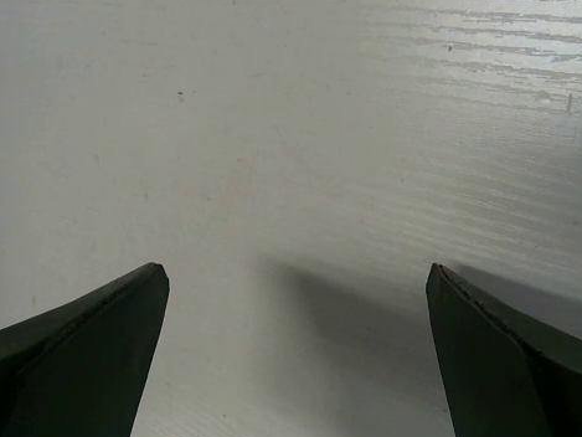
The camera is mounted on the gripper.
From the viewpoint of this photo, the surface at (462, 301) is 0.11 m away.
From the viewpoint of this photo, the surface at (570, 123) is 0.13 m away.
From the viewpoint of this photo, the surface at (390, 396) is 0.18 m away.
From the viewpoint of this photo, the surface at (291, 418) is 0.21 m away.
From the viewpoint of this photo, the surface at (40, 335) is 0.09 m away.
